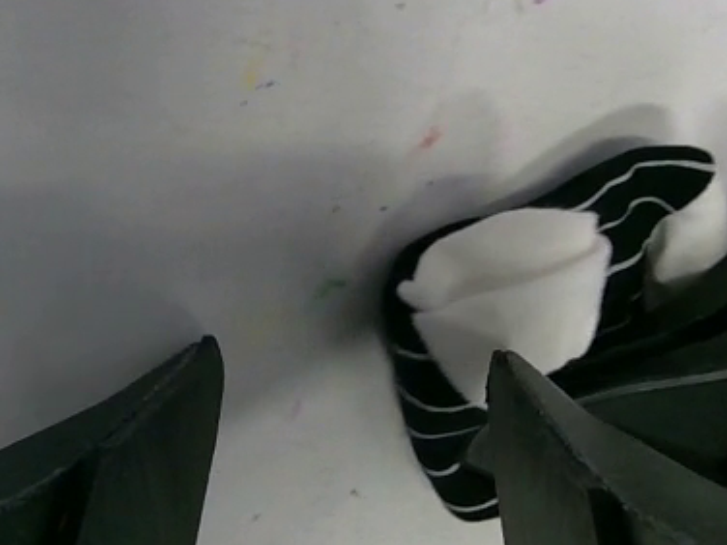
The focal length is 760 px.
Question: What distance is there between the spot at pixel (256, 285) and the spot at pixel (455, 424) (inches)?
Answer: 2.6 inches

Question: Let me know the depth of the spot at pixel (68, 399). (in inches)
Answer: 5.5 inches

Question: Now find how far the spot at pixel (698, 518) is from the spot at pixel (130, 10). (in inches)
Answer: 4.2 inches

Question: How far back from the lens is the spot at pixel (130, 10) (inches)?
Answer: 4.7 inches

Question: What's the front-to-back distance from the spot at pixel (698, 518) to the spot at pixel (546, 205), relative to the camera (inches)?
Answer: 4.9 inches

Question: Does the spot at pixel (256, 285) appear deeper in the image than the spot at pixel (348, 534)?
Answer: no

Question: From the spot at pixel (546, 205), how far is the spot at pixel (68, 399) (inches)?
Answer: 4.7 inches

